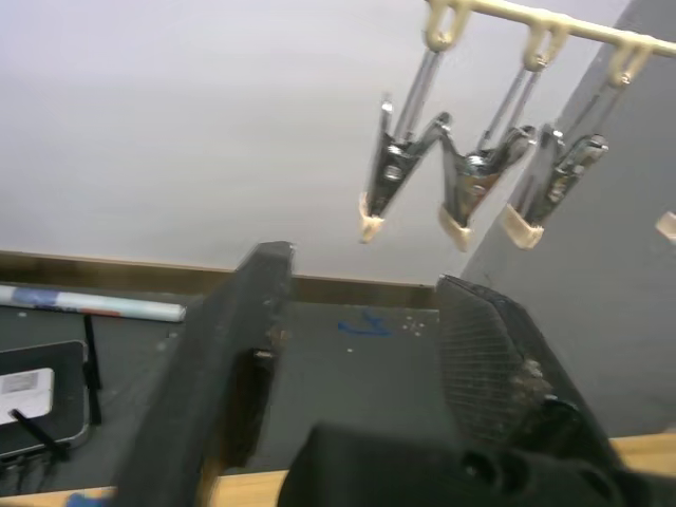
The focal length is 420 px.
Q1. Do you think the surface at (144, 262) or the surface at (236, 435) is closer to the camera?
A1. The surface at (236, 435).

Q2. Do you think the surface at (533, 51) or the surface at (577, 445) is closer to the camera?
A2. The surface at (577, 445).

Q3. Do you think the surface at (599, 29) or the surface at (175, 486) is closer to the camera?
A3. The surface at (175, 486).

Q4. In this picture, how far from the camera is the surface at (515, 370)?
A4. ~6.8 cm.

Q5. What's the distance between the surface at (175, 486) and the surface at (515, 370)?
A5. ~5.4 cm.

